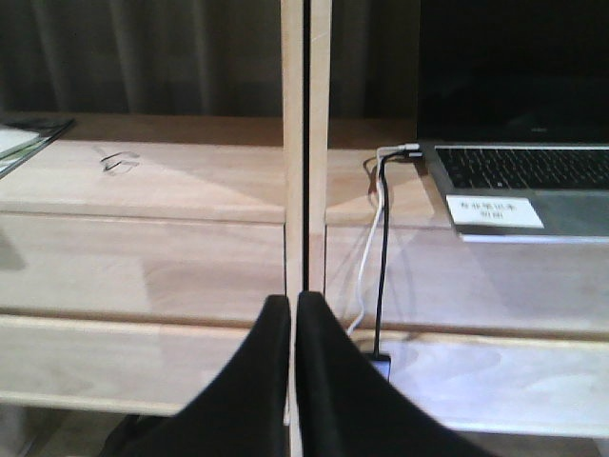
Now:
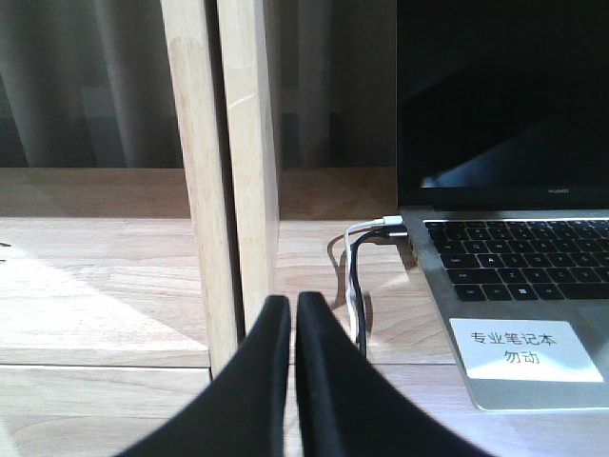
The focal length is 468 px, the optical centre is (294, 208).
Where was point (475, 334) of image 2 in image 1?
[462, 203]
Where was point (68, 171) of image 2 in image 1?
[164, 118]
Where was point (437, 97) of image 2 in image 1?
[448, 57]
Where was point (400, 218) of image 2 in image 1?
[417, 145]
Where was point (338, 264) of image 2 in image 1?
[370, 172]
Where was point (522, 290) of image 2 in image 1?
[499, 184]
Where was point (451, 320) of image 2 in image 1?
[447, 196]
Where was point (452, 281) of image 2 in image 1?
[450, 178]
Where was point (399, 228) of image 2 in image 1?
[416, 151]
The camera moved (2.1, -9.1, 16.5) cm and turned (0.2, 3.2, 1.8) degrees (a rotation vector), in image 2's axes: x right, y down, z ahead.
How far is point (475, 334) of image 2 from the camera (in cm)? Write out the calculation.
Match in image 1: (462, 203)
Lens distortion: small
Corrected for the turn = (462, 203) rotated by (-0.2, -3.2, -1.8) degrees = (433, 200)
Shift in y = 200 - 334 = -134 px
Pixels from centre = 200 - 208 = -8 px
Depth = (focal length × move down - pixels from centre × move ahead) / shift = (468 × (-9.1) - (-8) × 16.5) / (-134) = (-4258.8 - (-132)) / (-134) = -4126.8 / (-134) = 30.8 cm
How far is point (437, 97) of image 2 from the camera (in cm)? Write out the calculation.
Match in image 1: (448, 57)
Lens distortion: small
Corrected for the turn = (448, 57) rotated by (-0.2, -3.2, -1.8) degrees = (415, 57)
Shift in y = 57 - 97 = -40 px
Pixels from centre = 57 - 208 = -151 px
Depth = (focal length × move down - pixels from centre × move ahead) / shift = (468 × (-9.1) - (-151) × 16.5) / (-40) = (-4258.8 - (-2491.5)) / (-40) = -1767.3 / (-40) = 44.2 cm
